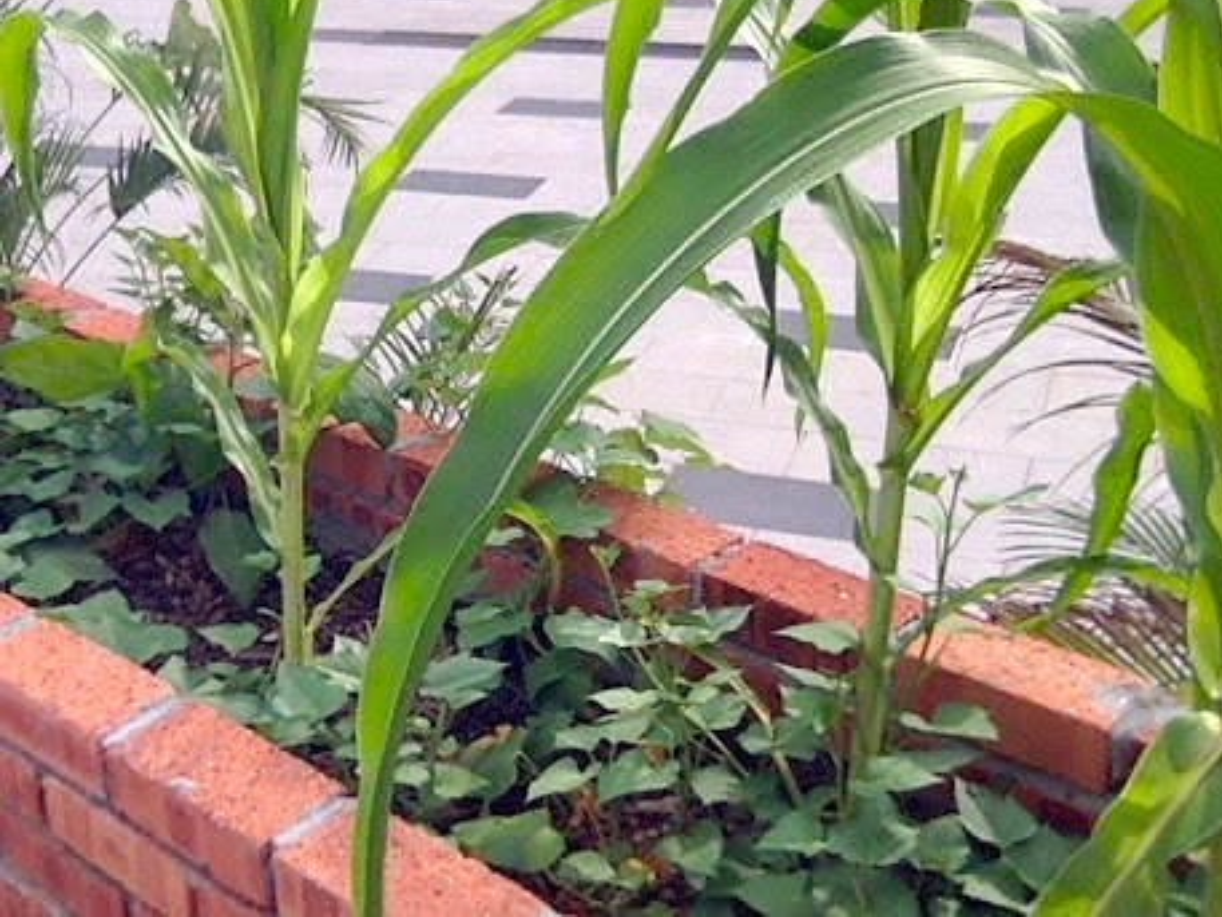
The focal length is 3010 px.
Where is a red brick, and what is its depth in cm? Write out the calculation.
Position in the image: (215, 792)
Opposite edges: (110, 747), (287, 827)
Apparent size = √((287 − 110)² + (827 − 747)²) = 194 px
True size ≈ 17.5 cm
Depth = focal length × true size ÷ apparent size = 3010 × 17.5 ÷ 194 = 271.5 cm
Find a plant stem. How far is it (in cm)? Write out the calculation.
Position in the image: (881, 597)
Opposite edges: (857, 779), (899, 410)
Apparent size = √((899 − 857)² + (779 − 410)²) = 371 px
True size ≈ 33.4 cm
Depth = focal length × true size ÷ apparent size = 3010 × 33.4 ÷ 371 = 271.0 cm
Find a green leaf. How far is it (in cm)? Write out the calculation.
Position in the image: (512, 840)
Opposite edges: (453, 835), (565, 846)
Apparent size = √((565 − 453)² + (846 − 835)²) = 113 px
True size ≈ 10.2 cm
Depth = focal length × true size ÷ apparent size = 3010 × 10.2 ÷ 113 = 271.7 cm
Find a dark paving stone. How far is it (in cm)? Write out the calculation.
Position in the image: (766, 501)
Opposite edges: (672, 482), (851, 519)
Apparent size = √((851 − 672)² + (519 − 482)²) = 183 px
True size ≈ 27.5 cm
Depth = focal length × true size ÷ apparent size = 3010 × 27.5 ÷ 183 = 452.3 cm
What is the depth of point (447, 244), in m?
5.924
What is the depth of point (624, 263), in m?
1.826
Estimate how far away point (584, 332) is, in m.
1.810
